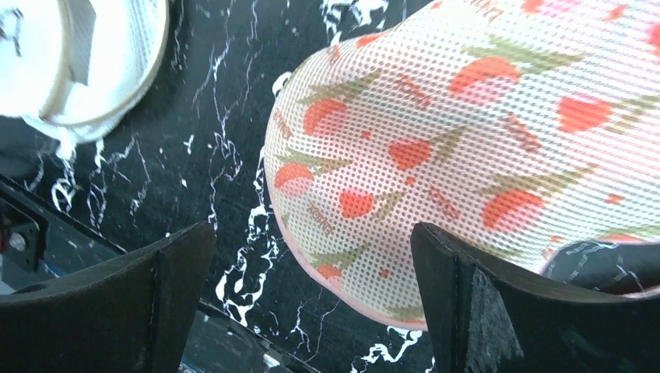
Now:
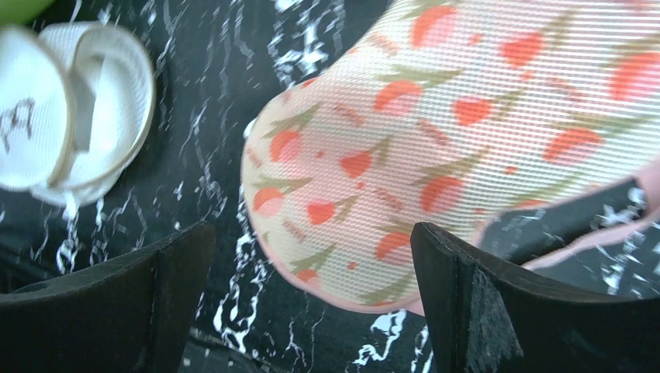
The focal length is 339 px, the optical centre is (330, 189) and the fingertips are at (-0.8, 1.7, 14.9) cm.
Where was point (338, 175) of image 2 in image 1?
[384, 163]
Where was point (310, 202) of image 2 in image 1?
[345, 190]
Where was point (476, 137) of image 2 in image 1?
[578, 149]
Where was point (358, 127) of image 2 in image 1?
[422, 109]
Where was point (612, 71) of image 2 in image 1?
out of view
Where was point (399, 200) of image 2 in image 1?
[455, 208]
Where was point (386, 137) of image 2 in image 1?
[456, 128]
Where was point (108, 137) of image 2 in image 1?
[110, 71]
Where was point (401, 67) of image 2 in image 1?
[499, 39]
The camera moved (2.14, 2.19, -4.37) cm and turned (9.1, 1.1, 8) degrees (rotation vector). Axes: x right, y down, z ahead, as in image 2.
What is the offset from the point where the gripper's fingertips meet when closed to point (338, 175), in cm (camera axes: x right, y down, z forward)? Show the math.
Same point in image 1: (384, 163)
Lens distortion: small
Without the rotation = (384, 163) rotated by (-9.1, -1.1, -8) degrees = (377, 210)
Shift in x = 377 − 338 = 39 px
Pixels from centre = 377 − 330 = 47 px
Depth = (focal length × move right − pixels from centre × move ahead) / shift = (339 × 2.14 − 47 × (-4.37)) / 39 = (725.46 − (-205.39)) / 39 = 930.85 / 39 = 23.9 cm
Right of the camera = (x − centre x) × depth / focal length = (338 − 330) × 23.9 / 339 = 0.6 cm
Down from the camera = (y − centre y) × depth / focal length = (175 − 189) × 23.9 / 339 = -1.0 cm
Offset = (right, down, depth) − fingertips = (0.6, -1.0, 23.9) − (-0.8, 1.7, 14.9) = (1.4, -2.7, 9.0) cm
Between the fingers? no
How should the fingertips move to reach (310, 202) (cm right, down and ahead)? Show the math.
Same point in image 1: (345, 190)
Lens distortion: small
Without the rotation = (345, 190) rotated by (-9.1, -1.1, -8) degrees = (342, 242)
Shift in y = 242 − 202 = 40 px
Pixels from centre = 242 − 189 = 53 px
Depth = (focal length × move down − pixels from centre × move ahead) / shift = (339 × 2.19 − 53 × (-4.37)) / 40 = (742.41 − (-231.61)) / 40 = 974.02 / 40 = 24.4 cm
Right of the camera = (x − centre x) × depth / focal length = (310 − 330) × 24.4 / 339 = -1.4 cm
Down from the camera = (y − centre y) × depth / focal length = (202 − 189) × 24.4 / 339 = 0.9 cm
Offset = (right, down, depth) − fingertips = (-1.4, 0.9, 24.4) − (-0.8, 1.7, 14.9) = (-0.6, -0.8, 9.5) cm
Between the fingers? no
